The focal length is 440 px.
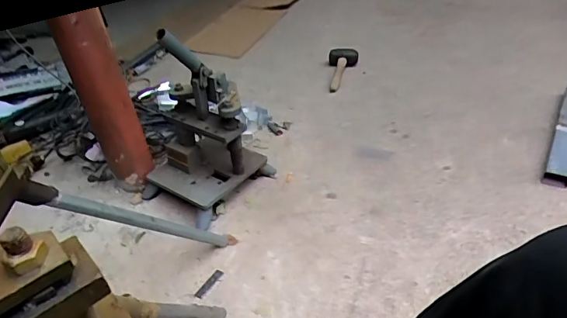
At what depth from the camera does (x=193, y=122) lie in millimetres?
1037

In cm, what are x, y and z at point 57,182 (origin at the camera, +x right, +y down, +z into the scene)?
(-61.0, 6.4, 118.5)

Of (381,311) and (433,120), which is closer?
(381,311)

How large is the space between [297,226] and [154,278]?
12.86 inches

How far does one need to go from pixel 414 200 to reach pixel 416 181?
8.3 cm

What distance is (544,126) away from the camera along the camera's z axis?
1287mm

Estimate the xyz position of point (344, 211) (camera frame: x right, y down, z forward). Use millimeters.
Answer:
(144, 124, 1038)

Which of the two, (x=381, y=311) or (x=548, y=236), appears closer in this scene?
(x=548, y=236)

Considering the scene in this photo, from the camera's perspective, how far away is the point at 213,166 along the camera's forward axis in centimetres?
109.4

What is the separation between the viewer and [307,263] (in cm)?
92.0

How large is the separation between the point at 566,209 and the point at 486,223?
17.6 cm

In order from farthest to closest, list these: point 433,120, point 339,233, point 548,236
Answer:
point 433,120, point 339,233, point 548,236

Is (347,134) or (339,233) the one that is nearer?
(339,233)

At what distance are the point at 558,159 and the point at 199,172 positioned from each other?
879 millimetres

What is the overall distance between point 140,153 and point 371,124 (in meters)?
0.651

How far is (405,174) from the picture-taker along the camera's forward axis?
112.9 centimetres

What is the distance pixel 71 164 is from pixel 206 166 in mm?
417

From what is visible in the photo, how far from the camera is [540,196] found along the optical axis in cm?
100.1

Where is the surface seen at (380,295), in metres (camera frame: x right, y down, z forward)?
(0.184, 0.261, 0.835)

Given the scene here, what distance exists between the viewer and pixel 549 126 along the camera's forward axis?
128.1 cm

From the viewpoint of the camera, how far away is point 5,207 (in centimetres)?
56.0

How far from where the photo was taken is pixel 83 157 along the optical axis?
4.046 ft

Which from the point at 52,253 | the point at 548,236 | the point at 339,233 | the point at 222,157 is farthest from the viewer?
the point at 222,157
